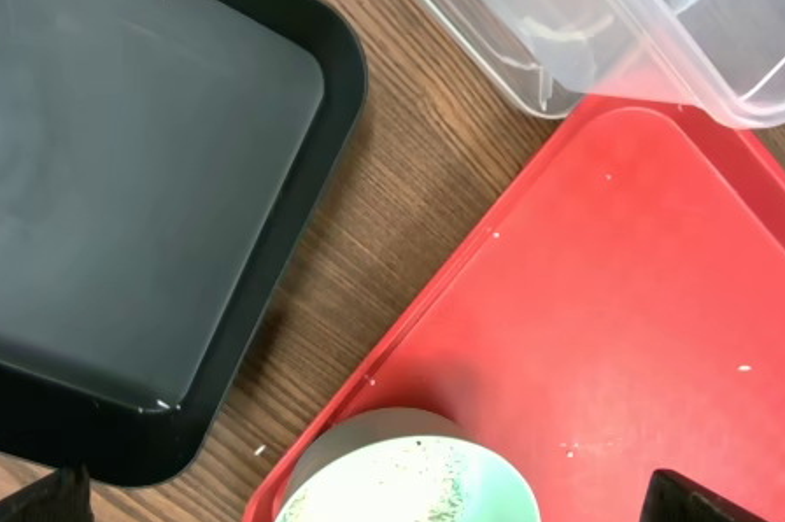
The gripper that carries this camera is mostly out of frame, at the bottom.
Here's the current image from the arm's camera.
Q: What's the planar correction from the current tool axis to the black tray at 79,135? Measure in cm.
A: Left 10.7cm, up 3.4cm.
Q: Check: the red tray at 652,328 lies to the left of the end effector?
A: No.
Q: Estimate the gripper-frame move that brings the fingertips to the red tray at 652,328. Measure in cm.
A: Right 13.8cm, down 6.3cm, forward 17.2cm.
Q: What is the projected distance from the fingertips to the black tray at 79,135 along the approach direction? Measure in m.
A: About 0.143m.
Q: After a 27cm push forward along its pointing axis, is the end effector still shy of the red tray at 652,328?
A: No.
